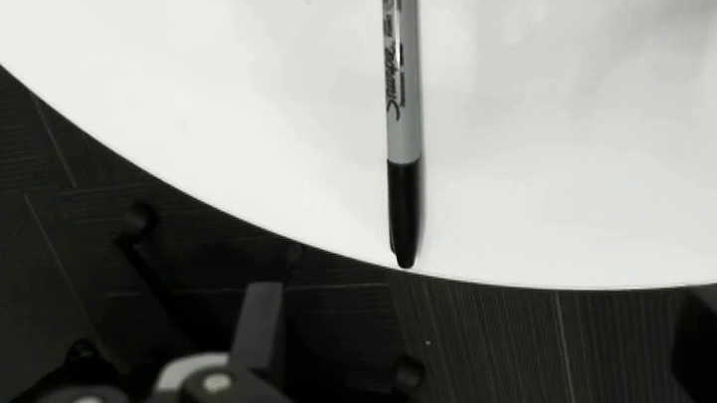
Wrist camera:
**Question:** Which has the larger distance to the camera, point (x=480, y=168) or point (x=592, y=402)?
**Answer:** Point (x=592, y=402) is the farther one.

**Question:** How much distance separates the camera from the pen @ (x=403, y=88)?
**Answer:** I'd say 266 millimetres.

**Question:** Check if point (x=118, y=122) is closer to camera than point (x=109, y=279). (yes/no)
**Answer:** Yes.

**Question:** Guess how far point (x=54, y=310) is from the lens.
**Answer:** 1563 millimetres or so.

